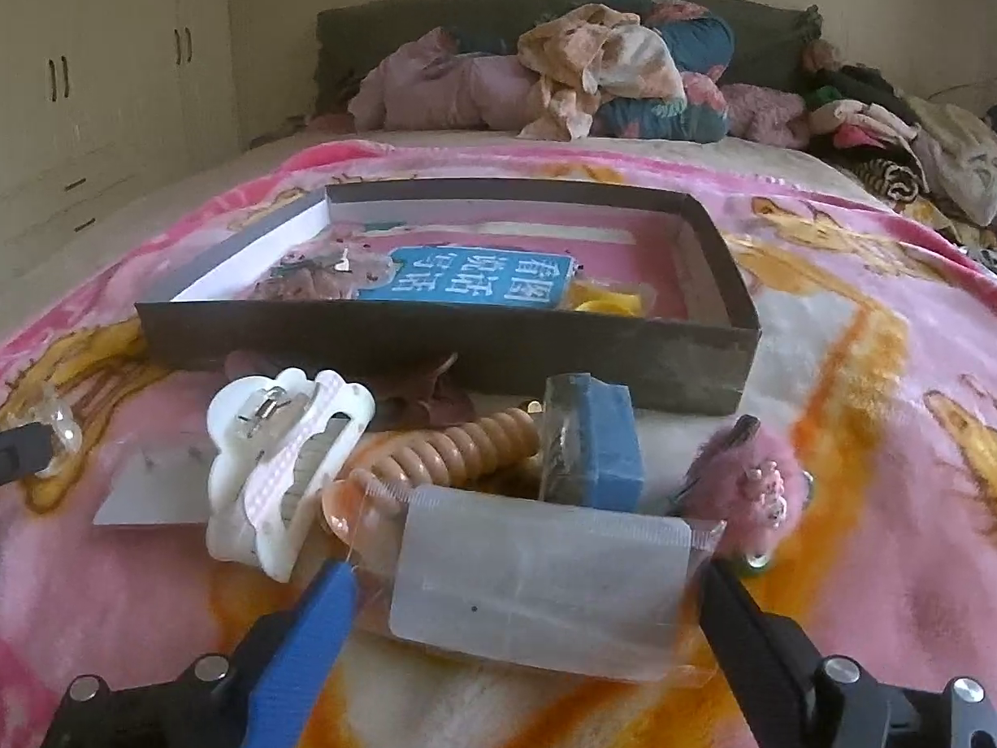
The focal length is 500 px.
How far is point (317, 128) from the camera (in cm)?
152.5
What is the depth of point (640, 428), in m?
0.178
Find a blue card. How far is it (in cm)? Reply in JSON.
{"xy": [479, 279], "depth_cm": 27.4}
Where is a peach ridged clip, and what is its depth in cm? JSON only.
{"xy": [450, 454], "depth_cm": 14.4}
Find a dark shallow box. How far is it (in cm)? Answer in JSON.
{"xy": [450, 344], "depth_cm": 18.2}
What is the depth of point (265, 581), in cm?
12.7
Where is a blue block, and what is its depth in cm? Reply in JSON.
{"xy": [597, 440], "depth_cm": 12.5}
